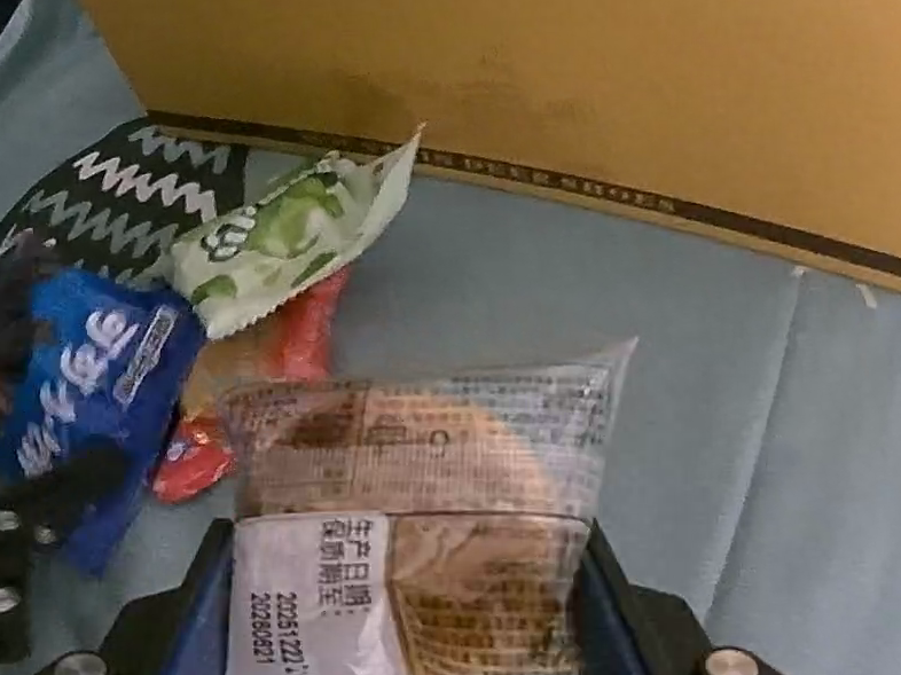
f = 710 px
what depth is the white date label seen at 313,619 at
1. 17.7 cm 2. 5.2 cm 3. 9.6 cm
3. 9.6 cm
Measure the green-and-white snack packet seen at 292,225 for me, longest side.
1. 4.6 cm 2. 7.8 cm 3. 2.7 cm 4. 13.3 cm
2. 7.8 cm
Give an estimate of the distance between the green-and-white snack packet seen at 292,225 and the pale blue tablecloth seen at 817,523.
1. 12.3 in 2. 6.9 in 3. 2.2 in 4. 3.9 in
2. 6.9 in
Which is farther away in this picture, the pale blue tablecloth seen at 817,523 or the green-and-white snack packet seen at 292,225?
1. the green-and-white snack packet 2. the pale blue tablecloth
1. the green-and-white snack packet
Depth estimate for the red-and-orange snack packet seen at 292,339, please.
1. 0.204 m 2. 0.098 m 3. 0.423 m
1. 0.204 m
